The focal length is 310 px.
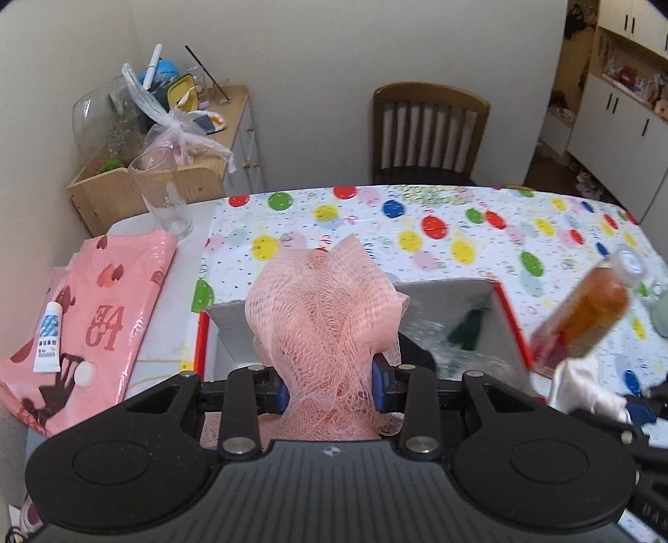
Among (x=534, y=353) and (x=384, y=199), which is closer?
(x=534, y=353)

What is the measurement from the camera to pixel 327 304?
0.12m

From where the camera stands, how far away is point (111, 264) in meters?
0.40

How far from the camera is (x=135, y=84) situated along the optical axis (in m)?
0.46

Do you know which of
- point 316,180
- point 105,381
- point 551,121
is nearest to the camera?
point 105,381

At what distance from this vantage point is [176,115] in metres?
0.53

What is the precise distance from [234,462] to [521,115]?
148.6 centimetres

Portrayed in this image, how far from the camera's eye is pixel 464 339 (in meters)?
0.32

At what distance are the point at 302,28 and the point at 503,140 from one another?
94.7 centimetres

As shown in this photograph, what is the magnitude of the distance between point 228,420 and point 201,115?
765mm

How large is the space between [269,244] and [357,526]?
429mm

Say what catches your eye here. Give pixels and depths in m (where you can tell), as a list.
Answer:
- dotted tablecloth (417, 226): 0.468 m
- pink bag (92, 318): 0.352 m
- glass (163, 192)
- pink mesh bath sponge (322, 318)
- small tube (48, 338)
- wooden chair (425, 130): 1.077 m

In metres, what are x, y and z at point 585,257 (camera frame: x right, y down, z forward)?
(0.458, -0.036, 0.424)

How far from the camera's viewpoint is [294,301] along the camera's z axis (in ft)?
0.38

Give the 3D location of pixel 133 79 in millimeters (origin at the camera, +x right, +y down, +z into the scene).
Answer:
(-414, -415, 457)

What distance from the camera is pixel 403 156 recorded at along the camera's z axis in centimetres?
114.9

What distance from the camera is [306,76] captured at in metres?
0.89

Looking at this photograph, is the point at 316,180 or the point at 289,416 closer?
the point at 289,416
